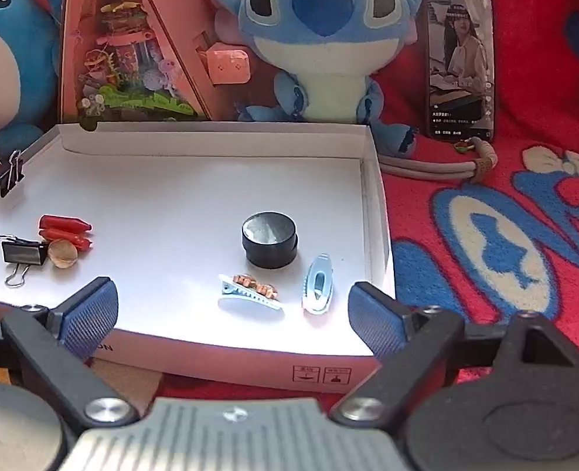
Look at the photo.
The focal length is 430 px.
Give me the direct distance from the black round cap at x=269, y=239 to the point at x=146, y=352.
Around 0.101 metres.
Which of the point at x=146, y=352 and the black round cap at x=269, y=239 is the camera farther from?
The black round cap at x=269, y=239.
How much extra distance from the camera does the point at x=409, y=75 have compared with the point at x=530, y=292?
Around 0.156 metres.
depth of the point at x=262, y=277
Around 0.266 metres.
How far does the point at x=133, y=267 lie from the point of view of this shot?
Around 0.271 metres.
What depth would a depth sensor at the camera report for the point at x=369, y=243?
Around 0.286 metres.
